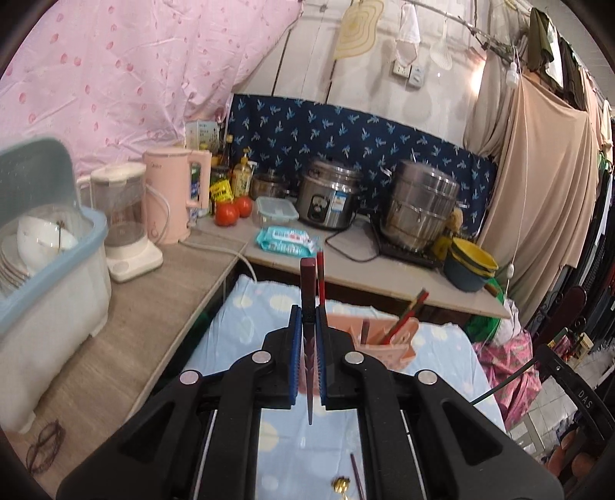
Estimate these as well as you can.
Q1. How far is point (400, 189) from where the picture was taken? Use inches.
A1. It's roughly 31.5in from the lens.

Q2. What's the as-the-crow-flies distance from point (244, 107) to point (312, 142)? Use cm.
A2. About 39.7cm, straight-line.

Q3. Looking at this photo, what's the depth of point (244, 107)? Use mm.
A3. That's 999mm.

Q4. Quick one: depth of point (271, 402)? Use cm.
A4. About 6.2cm from the camera.

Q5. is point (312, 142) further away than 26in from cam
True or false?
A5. True

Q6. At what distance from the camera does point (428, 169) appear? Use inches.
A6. I'd estimate 28.4in.

